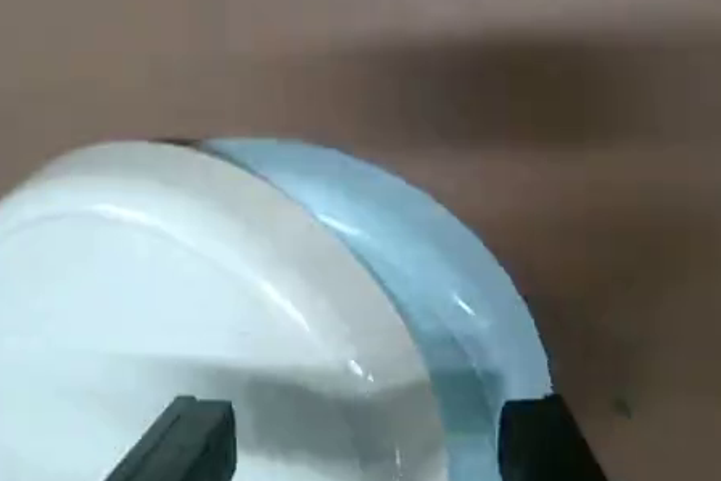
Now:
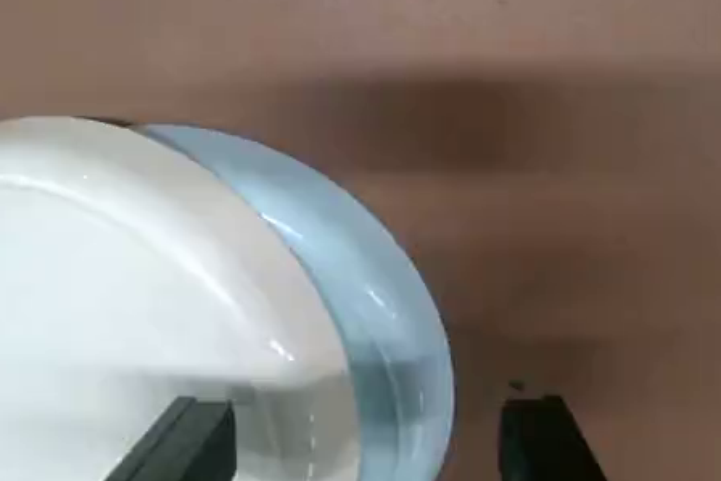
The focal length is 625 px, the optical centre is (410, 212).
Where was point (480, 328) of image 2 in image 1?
[580, 348]
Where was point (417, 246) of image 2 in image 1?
[512, 262]
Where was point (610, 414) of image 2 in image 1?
out of view
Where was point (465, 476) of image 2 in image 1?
out of view
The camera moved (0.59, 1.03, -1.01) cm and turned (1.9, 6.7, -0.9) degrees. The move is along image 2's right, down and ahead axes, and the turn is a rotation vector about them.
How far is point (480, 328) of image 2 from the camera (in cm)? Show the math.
Same point in image 1: (580, 348)
Lens distortion: small
Corrected for the turn = (580, 348) rotated by (-1.9, -6.7, 0.9) degrees = (502, 368)
Disparity in y = 368 − 328 = 40 px
Pixels from centre = 368 − 212 = 156 px
Depth = (focal length × move down − pixels from centre × move ahead) / disparity = (625 × 1.03 − 156 × (-1.01)) / 40 = (643.75 − (-157.56)) / 40 = 801.31 / 40 = 20.0 cm
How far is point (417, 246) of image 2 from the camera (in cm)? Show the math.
Same point in image 1: (512, 262)
Lens distortion: small
Corrected for the turn = (512, 262) rotated by (-1.9, -6.7, 0.9) degrees = (437, 283)
Disparity in y = 283 − 246 = 37 px
Pixels from centre = 283 − 212 = 71 px
Depth = (focal length × move down − pixels from centre × move ahead) / disparity = (625 × 1.03 − 71 × (-1.01)) / 37 = (643.75 − (-71.71)) / 37 = 715.46 / 37 = 19.3 cm
